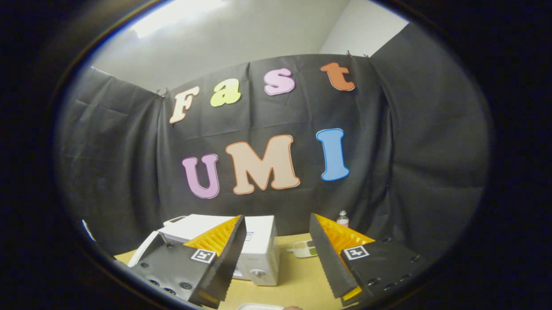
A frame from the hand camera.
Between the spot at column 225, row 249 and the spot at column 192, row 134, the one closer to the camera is the spot at column 225, row 249.
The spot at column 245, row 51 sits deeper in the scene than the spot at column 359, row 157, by 57.8 centimetres.
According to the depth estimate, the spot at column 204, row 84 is 84.8 centimetres from the camera.
